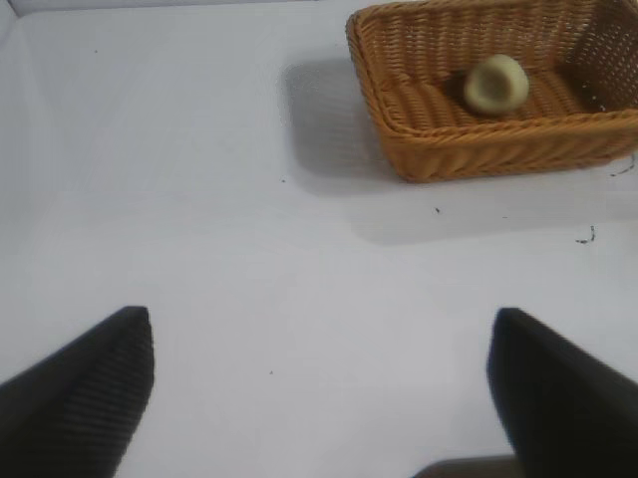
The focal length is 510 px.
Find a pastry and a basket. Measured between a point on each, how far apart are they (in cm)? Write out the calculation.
Pastry: at (497, 84), depth: about 46.7 cm
Basket: at (478, 149), depth: about 39.5 cm
Gap in the image plane: about 8.0 cm
Depth gap = 46.7 - 39.5 = 7.2 cm
Total distance = sqrt(gap in the image plane^2 + depth gap^2) = sqrt(8.0^2 + 7.2^2) = 10.8 cm
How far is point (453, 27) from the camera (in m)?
0.50
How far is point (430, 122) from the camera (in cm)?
48.2
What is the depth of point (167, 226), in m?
0.43
